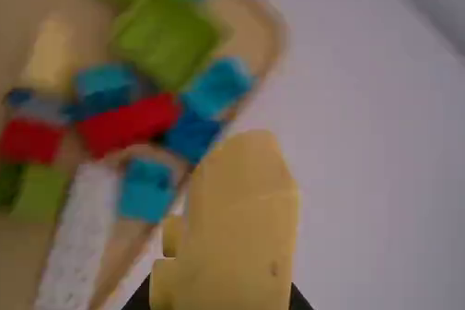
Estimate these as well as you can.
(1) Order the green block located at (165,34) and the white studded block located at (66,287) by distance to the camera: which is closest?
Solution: white studded block
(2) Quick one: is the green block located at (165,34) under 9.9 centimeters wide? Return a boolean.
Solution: True
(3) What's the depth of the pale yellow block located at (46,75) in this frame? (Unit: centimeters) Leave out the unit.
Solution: 24.0
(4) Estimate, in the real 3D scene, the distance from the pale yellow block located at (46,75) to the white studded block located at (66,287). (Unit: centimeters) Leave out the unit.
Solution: 14.0
